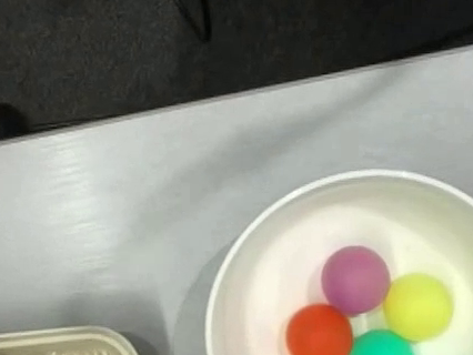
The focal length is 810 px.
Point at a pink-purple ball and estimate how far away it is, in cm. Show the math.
Location: (353, 272)
Opposite edges: (324, 295), (386, 264)
Size in pixels = √((386 − 324)² + (295 − 264)²) = 69 px
Actual size ≈ 4.0 cm
Depth = focal length × actual size ÷ size in pixels = 810 × 4.0 ÷ 69 = 47.0 cm
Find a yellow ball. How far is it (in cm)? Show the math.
Location: (416, 300)
Opposite edges: (383, 307), (452, 307)
Size in pixels = 452 − 383 = 69 px
Actual size ≈ 3.9 cm
Depth = focal length × actual size ÷ size in pixels = 810 × 3.9 ÷ 69 = 45.8 cm
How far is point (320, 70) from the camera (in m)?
1.24
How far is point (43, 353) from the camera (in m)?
0.51
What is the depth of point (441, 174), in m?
0.49
